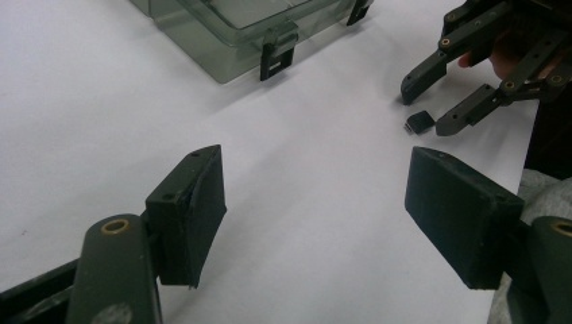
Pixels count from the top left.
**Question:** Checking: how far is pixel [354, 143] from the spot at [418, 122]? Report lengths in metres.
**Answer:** 0.060

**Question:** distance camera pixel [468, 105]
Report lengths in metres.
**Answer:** 0.193

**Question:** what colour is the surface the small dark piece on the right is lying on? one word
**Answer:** White

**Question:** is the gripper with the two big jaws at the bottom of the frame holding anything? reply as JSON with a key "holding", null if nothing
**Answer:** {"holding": null}

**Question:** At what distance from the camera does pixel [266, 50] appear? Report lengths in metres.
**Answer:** 0.167

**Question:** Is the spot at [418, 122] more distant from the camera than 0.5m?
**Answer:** no

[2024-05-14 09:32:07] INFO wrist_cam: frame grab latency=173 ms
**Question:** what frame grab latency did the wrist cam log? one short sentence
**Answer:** The logged frame grab latency was 173 ms.

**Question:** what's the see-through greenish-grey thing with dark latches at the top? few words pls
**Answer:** a clear plastic case

